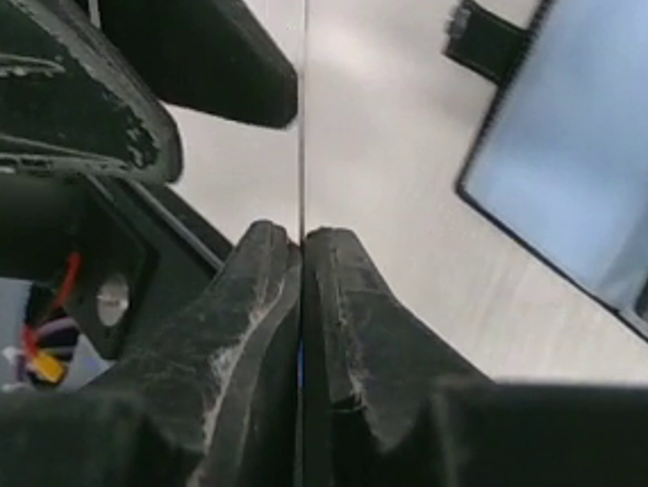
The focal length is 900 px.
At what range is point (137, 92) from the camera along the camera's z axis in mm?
198

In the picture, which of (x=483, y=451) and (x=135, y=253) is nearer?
(x=483, y=451)

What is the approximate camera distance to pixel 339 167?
369 millimetres

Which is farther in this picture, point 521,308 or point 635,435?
point 521,308

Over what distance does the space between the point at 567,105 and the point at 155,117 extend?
13.8cm

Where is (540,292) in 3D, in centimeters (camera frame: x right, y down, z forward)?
(6.9, 1.5, 28.8)

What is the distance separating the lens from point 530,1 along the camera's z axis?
0.988 feet

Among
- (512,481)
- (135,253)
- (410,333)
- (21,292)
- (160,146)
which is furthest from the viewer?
(21,292)

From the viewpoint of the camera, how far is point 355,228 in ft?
1.18

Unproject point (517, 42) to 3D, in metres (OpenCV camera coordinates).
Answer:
(0.066, -0.069, 0.299)

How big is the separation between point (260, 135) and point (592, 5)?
18.5 cm

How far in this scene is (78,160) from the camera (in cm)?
21.2

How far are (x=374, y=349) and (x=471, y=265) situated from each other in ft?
0.74

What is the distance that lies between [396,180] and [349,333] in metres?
0.25

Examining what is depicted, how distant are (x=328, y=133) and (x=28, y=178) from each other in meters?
0.22

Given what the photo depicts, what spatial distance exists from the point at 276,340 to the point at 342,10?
0.31 m

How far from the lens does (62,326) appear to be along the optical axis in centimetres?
53.7

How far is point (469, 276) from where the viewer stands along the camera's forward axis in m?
0.31

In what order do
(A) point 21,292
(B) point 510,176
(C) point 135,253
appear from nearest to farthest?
1. (B) point 510,176
2. (C) point 135,253
3. (A) point 21,292

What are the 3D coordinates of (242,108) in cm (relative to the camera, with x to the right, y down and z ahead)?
(-2.2, -3.6, 23.6)

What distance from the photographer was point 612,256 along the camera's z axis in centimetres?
26.0

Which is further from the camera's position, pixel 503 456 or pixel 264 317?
pixel 264 317

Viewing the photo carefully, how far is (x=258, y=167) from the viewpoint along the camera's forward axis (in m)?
0.41
